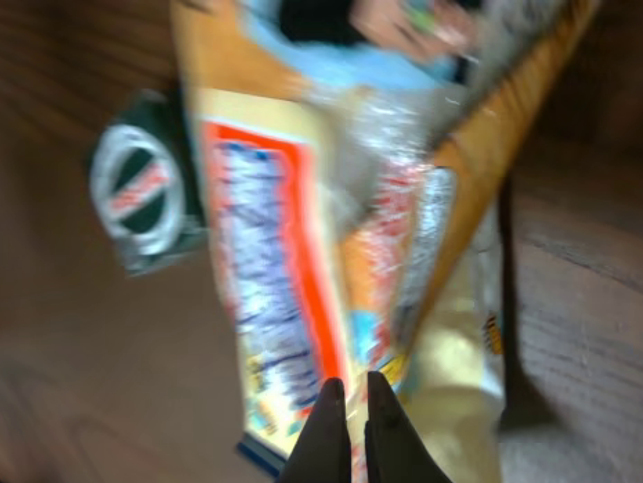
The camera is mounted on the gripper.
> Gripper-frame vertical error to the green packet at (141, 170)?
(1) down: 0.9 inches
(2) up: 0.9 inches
2
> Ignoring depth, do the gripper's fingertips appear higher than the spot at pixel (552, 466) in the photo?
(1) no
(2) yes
2
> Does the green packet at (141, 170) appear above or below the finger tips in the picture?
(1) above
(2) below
1
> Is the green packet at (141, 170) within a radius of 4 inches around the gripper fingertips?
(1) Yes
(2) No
2
